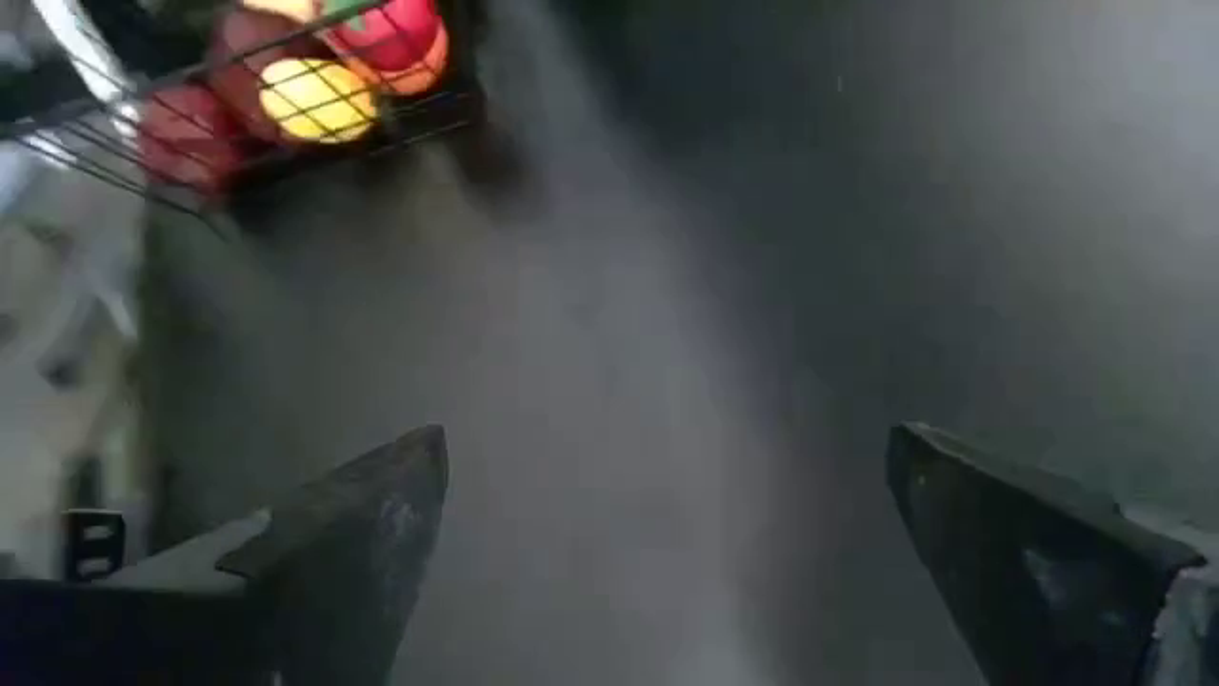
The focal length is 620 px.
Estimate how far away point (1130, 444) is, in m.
0.284
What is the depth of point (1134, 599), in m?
0.062
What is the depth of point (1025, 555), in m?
0.076
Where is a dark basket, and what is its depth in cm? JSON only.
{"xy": [210, 178], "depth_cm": 43.8}
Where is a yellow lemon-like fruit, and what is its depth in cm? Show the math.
Position in the image: (315, 96)
Opposite edges: (259, 100), (372, 100)
Span in pixels = 372 - 259 = 113 px
Actual span ≈ 7.0 cm
Depth = focal length × actual span / span in pixels = 620 × 7.0 / 113 = 38.4 cm
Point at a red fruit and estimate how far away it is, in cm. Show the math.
Position in the image: (187, 130)
Opposite edges: (138, 139), (233, 139)
Span in pixels = 233 - 138 = 95 px
Actual span ≈ 6.4 cm
Depth = focal length × actual span / span in pixels = 620 × 6.4 / 95 = 41.8 cm
